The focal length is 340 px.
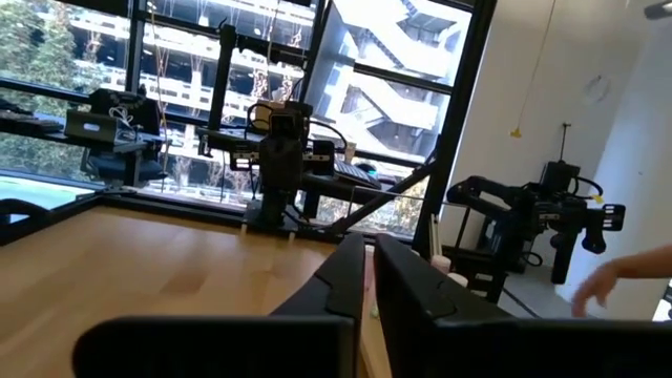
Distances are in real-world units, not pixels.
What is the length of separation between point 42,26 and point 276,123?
315.7 cm

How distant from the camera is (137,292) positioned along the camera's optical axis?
0.447 m

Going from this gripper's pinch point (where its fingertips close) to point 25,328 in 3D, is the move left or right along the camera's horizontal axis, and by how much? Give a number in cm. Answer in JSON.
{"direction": "left", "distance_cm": 33.8}

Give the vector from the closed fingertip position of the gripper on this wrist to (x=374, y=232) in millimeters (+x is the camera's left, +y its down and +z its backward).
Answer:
(-76, 81, -729)

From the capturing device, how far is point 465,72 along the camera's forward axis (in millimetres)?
744

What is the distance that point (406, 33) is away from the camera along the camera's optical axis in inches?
105.12

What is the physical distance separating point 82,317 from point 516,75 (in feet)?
8.764

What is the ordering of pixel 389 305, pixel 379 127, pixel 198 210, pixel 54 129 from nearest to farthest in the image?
pixel 389 305 < pixel 198 210 < pixel 54 129 < pixel 379 127

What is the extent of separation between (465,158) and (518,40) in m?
0.868

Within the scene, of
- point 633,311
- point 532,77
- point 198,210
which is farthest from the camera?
point 532,77

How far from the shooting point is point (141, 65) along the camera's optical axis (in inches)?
108.31

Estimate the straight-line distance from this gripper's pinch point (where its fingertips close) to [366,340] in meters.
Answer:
0.303

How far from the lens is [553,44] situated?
7.571ft

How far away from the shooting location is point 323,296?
0.214 ft

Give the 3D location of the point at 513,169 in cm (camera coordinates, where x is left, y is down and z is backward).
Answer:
(-127.3, -16.2, -246.5)

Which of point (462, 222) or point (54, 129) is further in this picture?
point (462, 222)

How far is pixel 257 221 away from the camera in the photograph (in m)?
0.770

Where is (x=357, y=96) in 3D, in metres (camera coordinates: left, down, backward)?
(-0.148, -0.777, -2.758)

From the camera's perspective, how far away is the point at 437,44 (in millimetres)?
2680

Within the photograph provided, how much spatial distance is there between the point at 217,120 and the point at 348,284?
3.878 ft

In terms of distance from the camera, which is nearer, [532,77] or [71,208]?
[71,208]

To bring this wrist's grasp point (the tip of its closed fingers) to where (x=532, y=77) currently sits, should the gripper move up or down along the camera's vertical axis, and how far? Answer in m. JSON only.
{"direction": "up", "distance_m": 0.820}

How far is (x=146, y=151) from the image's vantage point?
2.149 meters

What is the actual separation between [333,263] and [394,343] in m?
0.024

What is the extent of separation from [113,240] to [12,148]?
7.500 feet

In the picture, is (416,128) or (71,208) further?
(416,128)

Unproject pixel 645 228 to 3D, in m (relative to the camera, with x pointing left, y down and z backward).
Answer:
(-1.819, 0.218, -1.998)
